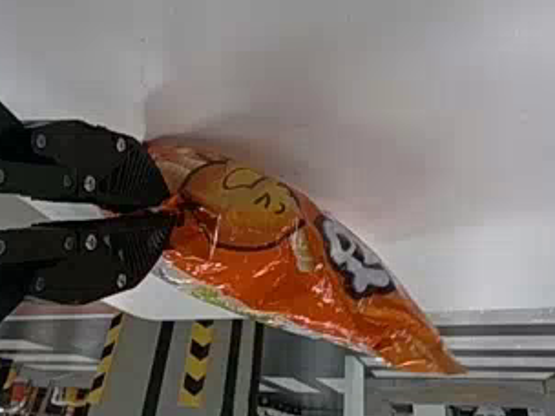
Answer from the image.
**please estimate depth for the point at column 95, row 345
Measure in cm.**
The distance between the lens and the point at column 95, row 345 is 537 centimeters.

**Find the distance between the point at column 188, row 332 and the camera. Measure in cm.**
The camera depth at the point at column 188, row 332 is 241 centimeters.

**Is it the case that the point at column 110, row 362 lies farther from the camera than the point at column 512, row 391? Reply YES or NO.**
NO

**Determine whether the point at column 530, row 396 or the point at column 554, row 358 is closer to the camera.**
Weighing the point at column 530, row 396 against the point at column 554, row 358 for camera distance, the nearer is the point at column 554, row 358.

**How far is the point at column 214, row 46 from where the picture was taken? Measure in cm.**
The image puts the point at column 214, row 46 at a depth of 22 centimeters.

